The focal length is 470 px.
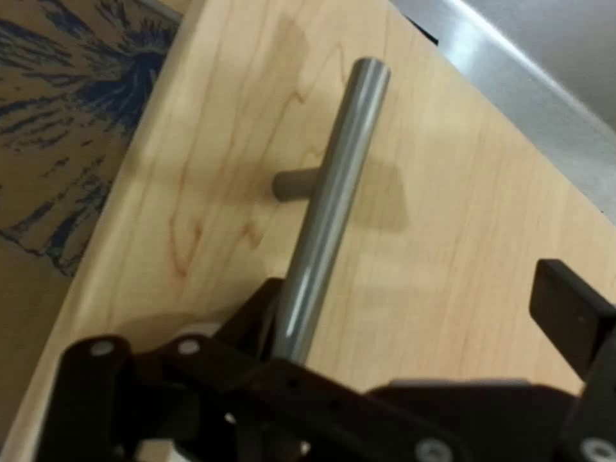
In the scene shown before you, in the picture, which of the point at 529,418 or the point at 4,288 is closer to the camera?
the point at 529,418

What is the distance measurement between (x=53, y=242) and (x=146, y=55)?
0.291 feet

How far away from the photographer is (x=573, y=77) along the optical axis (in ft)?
0.958

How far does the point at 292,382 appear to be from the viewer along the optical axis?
3.51 inches

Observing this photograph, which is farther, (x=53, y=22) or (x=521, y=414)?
(x=53, y=22)

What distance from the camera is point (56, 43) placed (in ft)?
0.629

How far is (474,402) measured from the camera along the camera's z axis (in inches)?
3.56

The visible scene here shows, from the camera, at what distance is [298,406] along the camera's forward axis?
86mm

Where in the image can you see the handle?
[332, 208]

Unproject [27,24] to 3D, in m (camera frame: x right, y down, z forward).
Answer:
(-0.110, -0.081, 0.187)

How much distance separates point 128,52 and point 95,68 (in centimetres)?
1.5

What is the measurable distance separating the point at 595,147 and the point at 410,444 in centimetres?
32.2

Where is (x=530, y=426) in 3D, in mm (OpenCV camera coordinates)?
(40, 35, 84)

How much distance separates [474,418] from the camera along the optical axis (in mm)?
86

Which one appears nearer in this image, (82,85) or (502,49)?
(82,85)

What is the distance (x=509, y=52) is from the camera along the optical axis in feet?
0.912

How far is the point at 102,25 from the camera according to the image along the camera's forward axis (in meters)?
0.199

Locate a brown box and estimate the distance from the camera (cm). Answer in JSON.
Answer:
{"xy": [53, 142], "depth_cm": 18.9}
